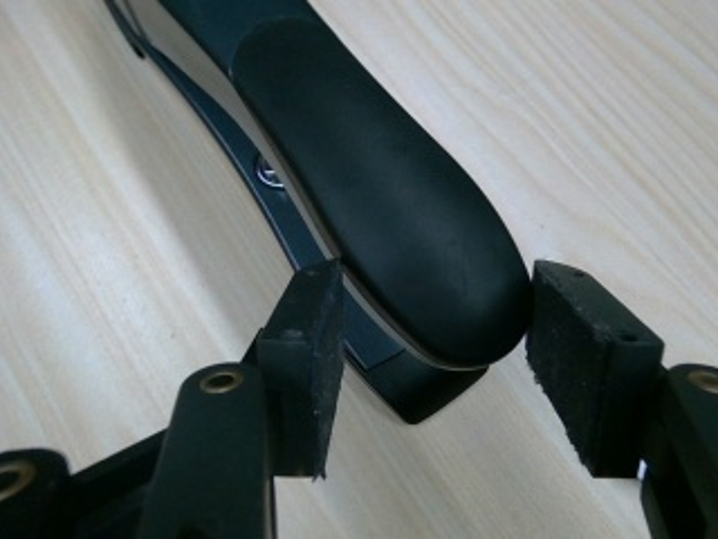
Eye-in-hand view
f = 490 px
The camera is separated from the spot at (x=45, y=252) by 19.7 centimetres.
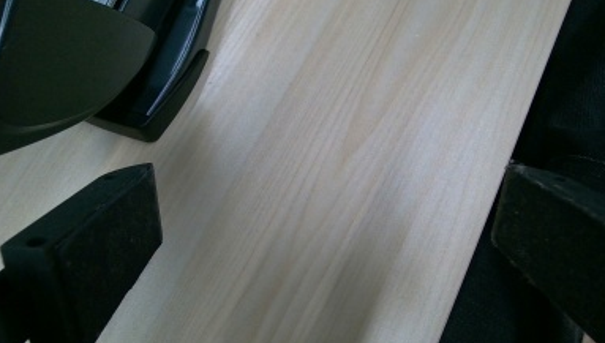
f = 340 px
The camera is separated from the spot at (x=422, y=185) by 15.3 centimetres.
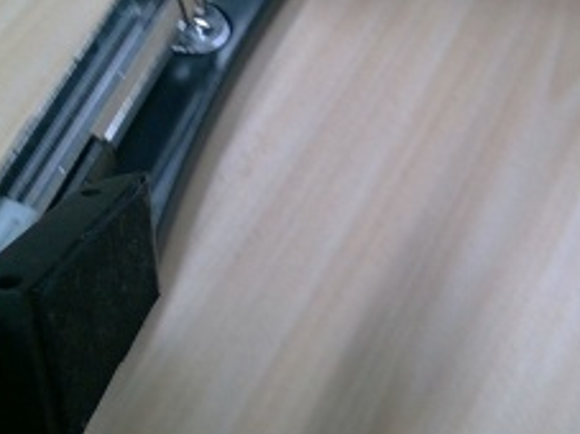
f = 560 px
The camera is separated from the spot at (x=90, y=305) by 8.0 centimetres.
